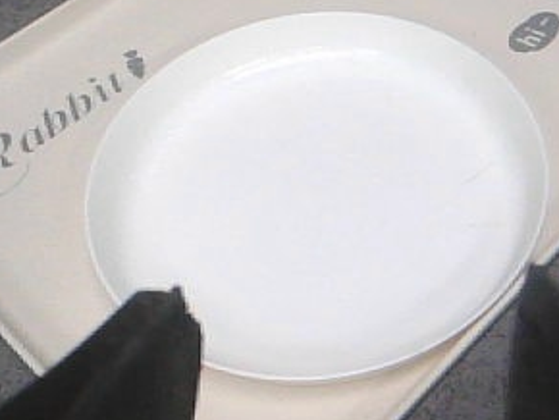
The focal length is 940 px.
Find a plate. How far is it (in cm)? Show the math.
Location: (328, 174)
Edges: (87, 196), (546, 196)
Size in the image = 546 - 87 = 459 px
True size ≈ 18.2 cm
Depth = focal length * true size / size in the image = 940 * 18.2 / 459 = 37.3 cm
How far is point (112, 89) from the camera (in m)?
0.441
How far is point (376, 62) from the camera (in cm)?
43.4
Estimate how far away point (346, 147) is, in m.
0.406
